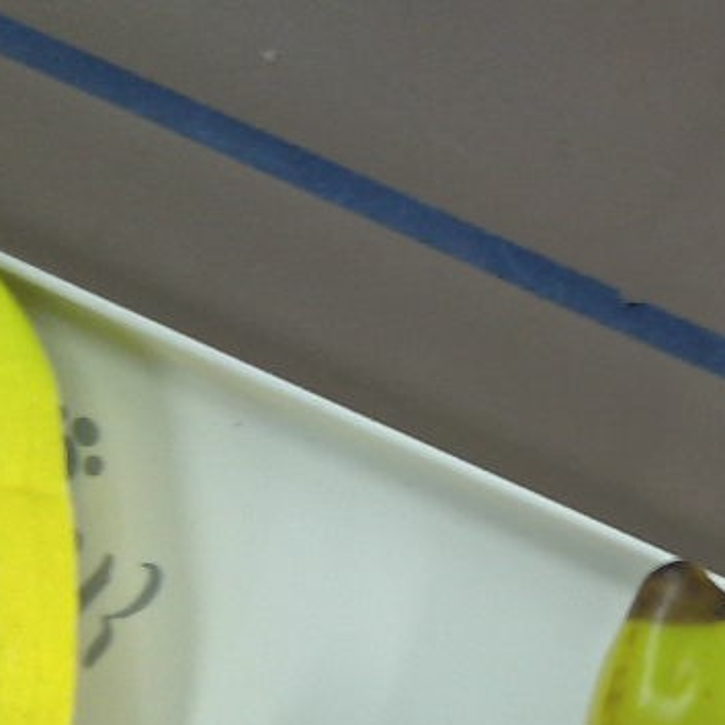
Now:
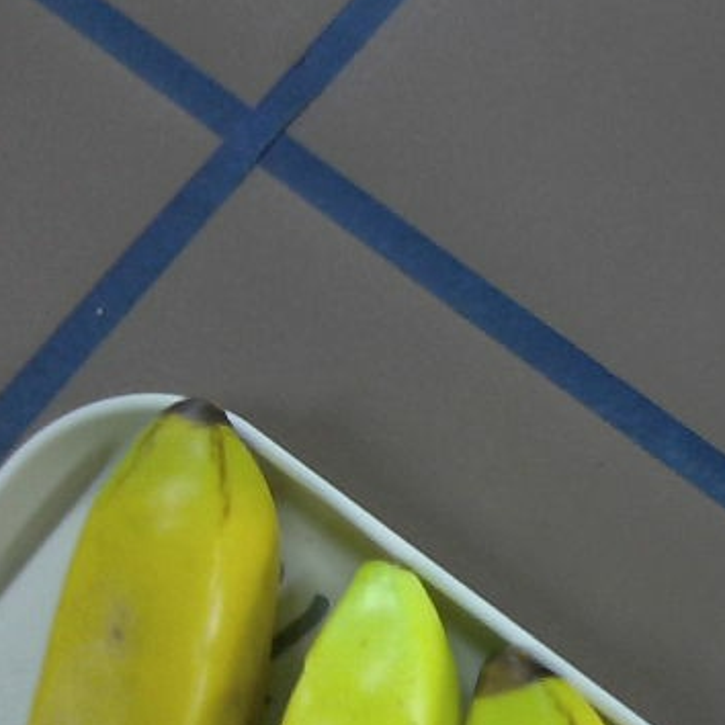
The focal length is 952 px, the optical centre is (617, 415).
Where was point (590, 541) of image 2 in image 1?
[152, 221]
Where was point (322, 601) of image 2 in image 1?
out of view
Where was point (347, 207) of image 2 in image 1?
out of view
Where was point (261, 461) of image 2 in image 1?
out of view
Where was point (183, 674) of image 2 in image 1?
out of view
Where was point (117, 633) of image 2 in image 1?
out of view
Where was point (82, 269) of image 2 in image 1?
out of view
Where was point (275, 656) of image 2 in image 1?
out of view
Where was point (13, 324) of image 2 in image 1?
out of view
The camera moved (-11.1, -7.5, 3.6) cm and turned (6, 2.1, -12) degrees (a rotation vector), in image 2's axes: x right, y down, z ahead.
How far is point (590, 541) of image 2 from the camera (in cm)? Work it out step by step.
Same point in image 1: (152, 221)
Lens distortion: small
With the camera's turn undone = (152, 221) rotated by (-6, -2.1, 12) degrees = (159, 225)
Shift in x = 159 - 590 = -431 px
Pixels from centre = 159 - 617 = -458 px
Depth = (focal length * move right - pixels from centre * move ahead) / shift = (952 * (-11.1) - (-458) * 3.6) / (-431) = (-10567.2 - (-1648.8)) / (-431) = -8918.4 / (-431) = 20.7 cm
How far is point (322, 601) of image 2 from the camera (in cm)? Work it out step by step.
Same point in image 1: out of view, so can't triangulate
Depth: about 20.0 cm
